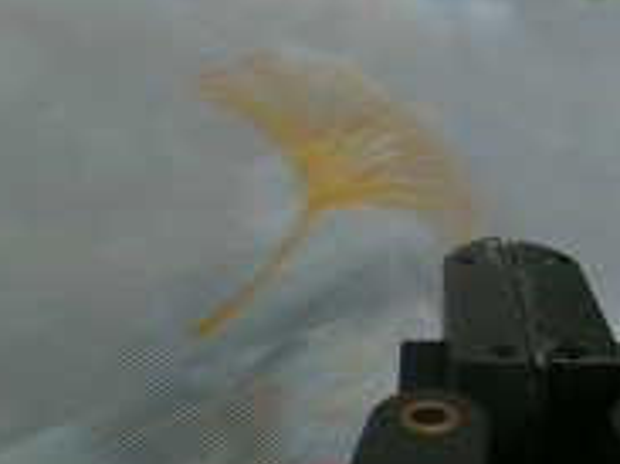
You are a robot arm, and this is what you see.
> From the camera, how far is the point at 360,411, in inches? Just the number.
4.9
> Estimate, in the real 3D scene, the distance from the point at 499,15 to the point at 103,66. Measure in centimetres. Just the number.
10.8
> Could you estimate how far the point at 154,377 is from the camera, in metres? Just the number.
0.122
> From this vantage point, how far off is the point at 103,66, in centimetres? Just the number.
14.8
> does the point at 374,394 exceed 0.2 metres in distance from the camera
Nope.
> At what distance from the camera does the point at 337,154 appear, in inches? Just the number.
5.8
